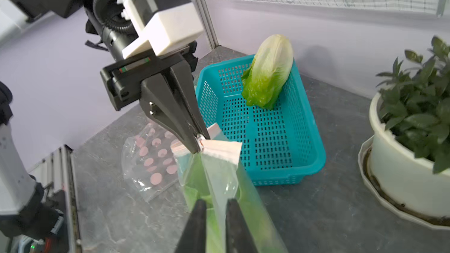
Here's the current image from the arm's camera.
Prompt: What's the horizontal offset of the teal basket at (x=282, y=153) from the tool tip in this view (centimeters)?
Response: Probably 15.4 centimeters right.

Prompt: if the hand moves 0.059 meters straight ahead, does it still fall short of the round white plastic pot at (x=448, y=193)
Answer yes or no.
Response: Yes.

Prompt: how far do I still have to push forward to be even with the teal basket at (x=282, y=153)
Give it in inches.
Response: 11.6 inches from the fingertips.

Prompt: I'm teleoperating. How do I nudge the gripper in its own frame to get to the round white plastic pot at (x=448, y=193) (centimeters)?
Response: You'd move 29.7 centimeters right, 12.8 centimeters down and 11.8 centimeters forward.

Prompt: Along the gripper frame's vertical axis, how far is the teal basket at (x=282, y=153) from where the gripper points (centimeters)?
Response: The gripper's vertical error to the teal basket at (x=282, y=153), expressed in its own frame, is 22.0 centimeters down.

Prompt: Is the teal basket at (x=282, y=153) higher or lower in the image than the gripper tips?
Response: The teal basket at (x=282, y=153) is higher in the image.

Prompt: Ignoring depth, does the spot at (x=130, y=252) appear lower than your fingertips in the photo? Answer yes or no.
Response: Yes.

